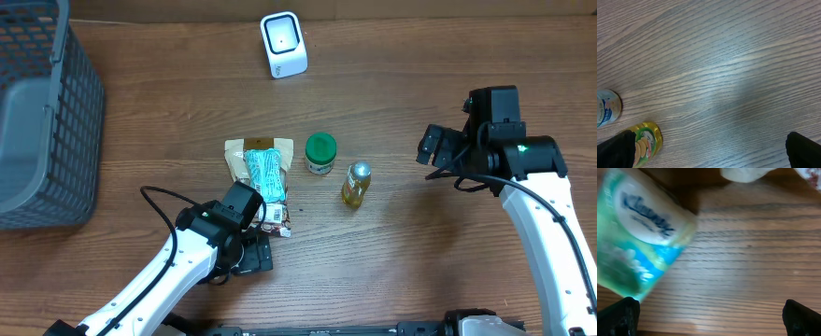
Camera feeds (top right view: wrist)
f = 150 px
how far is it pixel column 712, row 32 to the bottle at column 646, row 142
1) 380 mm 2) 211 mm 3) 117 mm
2)
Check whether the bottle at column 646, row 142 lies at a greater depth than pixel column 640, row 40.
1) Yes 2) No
2)
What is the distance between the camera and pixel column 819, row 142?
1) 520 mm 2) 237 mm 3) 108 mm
2)
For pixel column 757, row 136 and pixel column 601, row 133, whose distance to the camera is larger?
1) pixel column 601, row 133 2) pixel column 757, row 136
1)
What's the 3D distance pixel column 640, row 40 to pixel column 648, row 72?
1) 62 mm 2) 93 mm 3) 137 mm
1)
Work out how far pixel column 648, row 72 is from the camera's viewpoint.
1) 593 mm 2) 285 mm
2)
